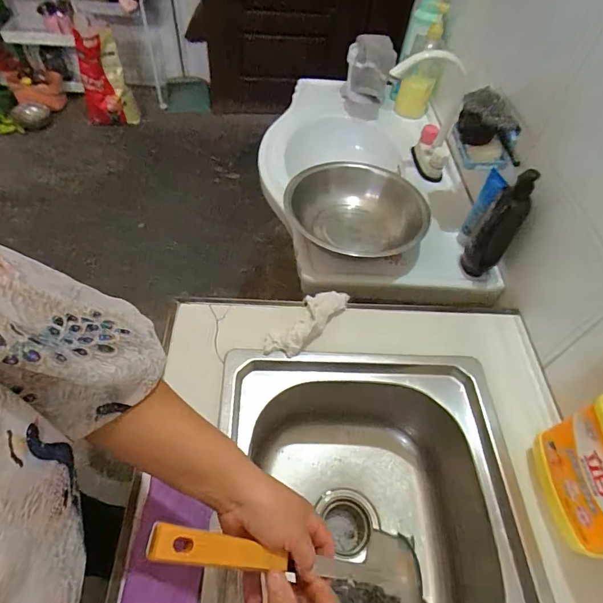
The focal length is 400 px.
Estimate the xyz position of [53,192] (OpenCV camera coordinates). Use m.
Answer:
(-1.326, -0.584, 2.153)

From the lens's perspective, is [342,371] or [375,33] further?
[375,33]

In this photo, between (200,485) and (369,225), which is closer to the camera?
(200,485)

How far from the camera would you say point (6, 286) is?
0.911ft

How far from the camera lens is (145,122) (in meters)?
2.123

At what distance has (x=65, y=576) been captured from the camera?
30.1 centimetres

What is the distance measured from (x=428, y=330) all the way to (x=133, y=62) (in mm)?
2492

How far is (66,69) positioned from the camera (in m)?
2.204

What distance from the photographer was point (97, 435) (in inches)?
13.80

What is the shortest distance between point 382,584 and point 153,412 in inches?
17.96

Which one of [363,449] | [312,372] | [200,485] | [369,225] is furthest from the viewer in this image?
[369,225]

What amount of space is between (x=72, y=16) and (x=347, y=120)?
1.782m

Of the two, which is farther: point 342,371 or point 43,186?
point 43,186

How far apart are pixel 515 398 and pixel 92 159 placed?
233.4 cm

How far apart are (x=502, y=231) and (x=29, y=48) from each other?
2.609 metres

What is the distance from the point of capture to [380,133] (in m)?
1.059

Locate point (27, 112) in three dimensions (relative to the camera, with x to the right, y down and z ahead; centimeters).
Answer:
(-150.1, -103.3, 220.0)

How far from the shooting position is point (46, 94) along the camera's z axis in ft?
7.188

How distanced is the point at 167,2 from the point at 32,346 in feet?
7.762

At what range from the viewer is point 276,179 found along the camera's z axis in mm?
1176

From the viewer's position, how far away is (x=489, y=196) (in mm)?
724

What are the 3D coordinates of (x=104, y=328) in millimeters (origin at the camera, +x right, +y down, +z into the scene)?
(-168, 23, 342)

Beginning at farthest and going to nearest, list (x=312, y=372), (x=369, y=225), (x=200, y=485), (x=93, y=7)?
1. (x=93, y=7)
2. (x=369, y=225)
3. (x=312, y=372)
4. (x=200, y=485)
